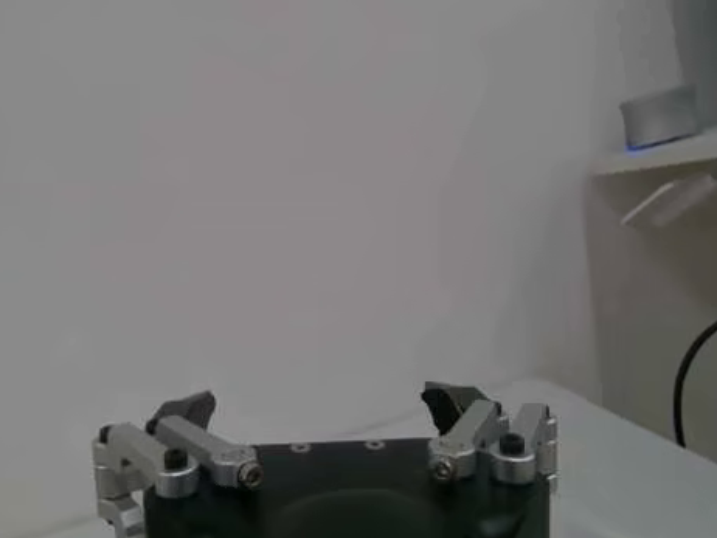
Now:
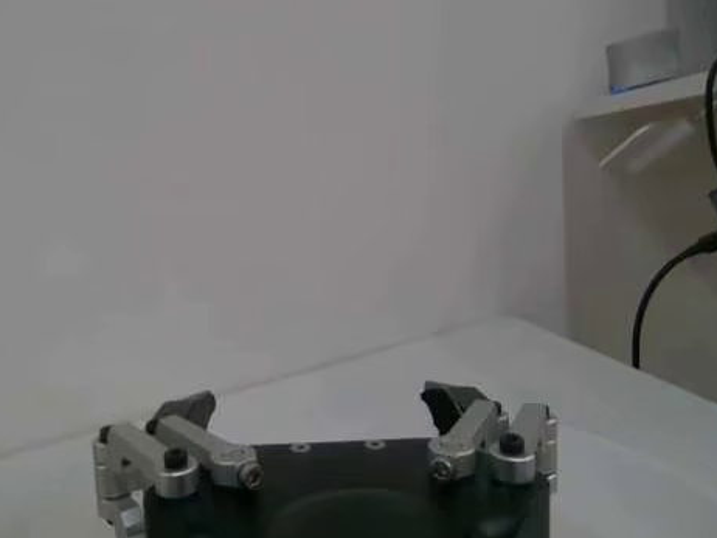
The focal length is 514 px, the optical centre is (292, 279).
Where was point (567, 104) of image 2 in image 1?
[584, 162]
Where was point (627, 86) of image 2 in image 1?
[646, 143]
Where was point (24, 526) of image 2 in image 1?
out of view
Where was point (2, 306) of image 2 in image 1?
[20, 384]
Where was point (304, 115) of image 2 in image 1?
[318, 185]
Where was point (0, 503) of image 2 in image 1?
out of view
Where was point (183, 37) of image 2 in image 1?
[196, 116]
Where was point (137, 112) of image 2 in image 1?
[152, 189]
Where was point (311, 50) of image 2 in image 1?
[322, 122]
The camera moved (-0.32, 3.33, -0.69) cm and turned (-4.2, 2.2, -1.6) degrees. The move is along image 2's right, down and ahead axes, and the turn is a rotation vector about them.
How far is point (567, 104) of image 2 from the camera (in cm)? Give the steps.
In image 1: (584, 162)
Lens distortion: small
Corrected for the turn = (584, 162) rotated by (4.2, -2.2, 1.6) degrees = (567, 133)
Shift in y = 133 - 104 = 29 px
Pixels from centre = 133 - 279 = -146 px
Depth = (focal length * move down - pixels from centre * move ahead) / shift = (514 * 3.33 - (-146) * (-0.69)) / 29 = (1711.62 - 100.74) / 29 = 1610.88 / 29 = 55.5 cm
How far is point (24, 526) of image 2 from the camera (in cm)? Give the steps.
In image 1: out of view, so can't triangulate
Estimated depth ~ 39.3 cm
